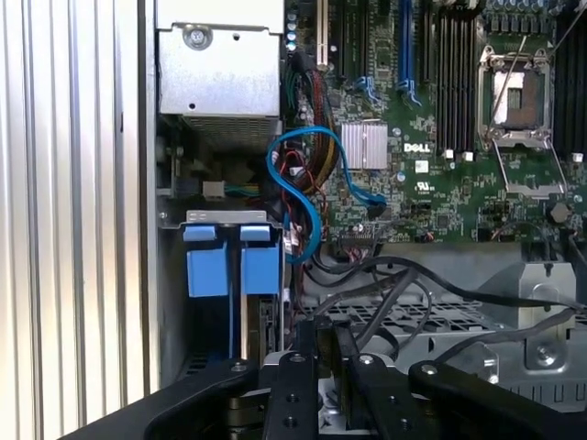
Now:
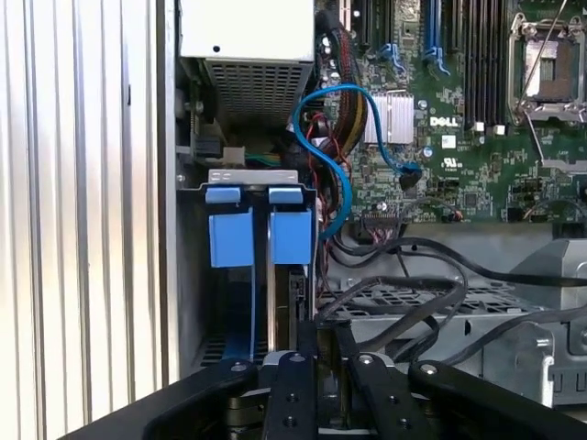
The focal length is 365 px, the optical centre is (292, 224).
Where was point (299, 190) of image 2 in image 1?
[267, 228]
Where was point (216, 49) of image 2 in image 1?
[192, 106]
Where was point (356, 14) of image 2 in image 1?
[333, 49]
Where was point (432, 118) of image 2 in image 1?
[406, 145]
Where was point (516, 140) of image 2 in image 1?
[486, 165]
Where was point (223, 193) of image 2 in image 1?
[199, 232]
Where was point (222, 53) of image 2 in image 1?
[197, 110]
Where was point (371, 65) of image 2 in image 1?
[348, 95]
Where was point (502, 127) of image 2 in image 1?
[470, 154]
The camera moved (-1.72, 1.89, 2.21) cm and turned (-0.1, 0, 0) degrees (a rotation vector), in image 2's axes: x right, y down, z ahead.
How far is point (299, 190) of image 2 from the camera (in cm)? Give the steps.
In image 1: (267, 228)
Lens distortion: small
Without the rotation = (267, 228) rotated by (0.1, 0, 0) degrees = (267, 227)
Parallax in y = 227 - 190 = 37 px
Pixels from centre = 227 - 224 = 3 px
Depth = (focal length * move down - pixels from centre * move ahead) / parallax = (365 * 1.89 - 3 * 2.21) / 37 = (689.85 - 6.63) / 37 = 683.22 / 37 = 18.5 cm
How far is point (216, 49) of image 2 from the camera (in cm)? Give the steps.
In image 1: (192, 106)
Lens distortion: small
Without the rotation = (192, 106) rotated by (0.1, 0, 0) degrees = (192, 105)
Parallax in y = 105 - 49 = 56 px
Pixels from centre = 105 - 224 = -119 px
Depth = (focal length * move down - pixels from centre * move ahead) / parallax = (365 * 1.89 - (-119) * 2.21) / 56 = (689.85 - (-262.99)) / 56 = 952.84 / 56 = 17.0 cm
